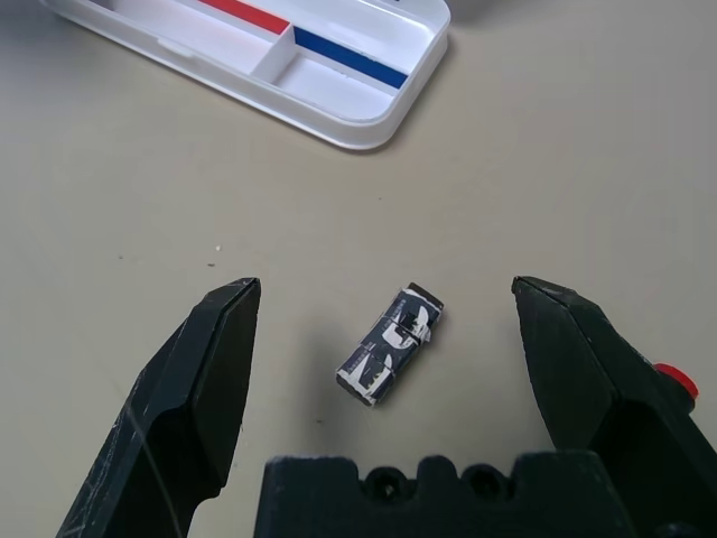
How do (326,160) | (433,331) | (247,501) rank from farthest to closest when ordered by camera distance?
(326,160)
(433,331)
(247,501)

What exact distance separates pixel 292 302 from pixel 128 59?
14.1 centimetres

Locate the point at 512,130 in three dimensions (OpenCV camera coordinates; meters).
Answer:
(0.069, -0.060, 0.190)

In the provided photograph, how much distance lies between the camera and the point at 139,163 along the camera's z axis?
180 millimetres

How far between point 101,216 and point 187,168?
0.126 ft

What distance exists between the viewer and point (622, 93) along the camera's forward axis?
7.73 inches

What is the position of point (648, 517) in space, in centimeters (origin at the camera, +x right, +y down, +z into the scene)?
(4.9, 4.2, 7.3)

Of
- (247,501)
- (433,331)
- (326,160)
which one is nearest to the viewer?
(247,501)

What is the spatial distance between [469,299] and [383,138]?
0.077 meters

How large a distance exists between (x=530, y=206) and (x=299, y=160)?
0.096 meters

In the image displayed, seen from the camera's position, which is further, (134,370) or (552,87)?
(552,87)

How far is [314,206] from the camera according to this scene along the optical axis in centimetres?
17.8

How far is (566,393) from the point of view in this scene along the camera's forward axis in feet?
0.303

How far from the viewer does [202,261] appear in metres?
0.169

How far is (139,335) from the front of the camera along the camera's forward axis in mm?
159

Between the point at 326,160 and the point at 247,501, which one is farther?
the point at 326,160

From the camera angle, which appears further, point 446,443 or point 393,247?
point 393,247

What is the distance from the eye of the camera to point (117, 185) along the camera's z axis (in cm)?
17.7

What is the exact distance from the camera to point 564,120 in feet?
0.628

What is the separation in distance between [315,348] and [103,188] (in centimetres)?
10.8

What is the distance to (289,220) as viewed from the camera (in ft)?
0.576

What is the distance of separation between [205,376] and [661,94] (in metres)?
0.225

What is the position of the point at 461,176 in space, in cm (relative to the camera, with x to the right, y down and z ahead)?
(4.5, -3.8, 18.2)
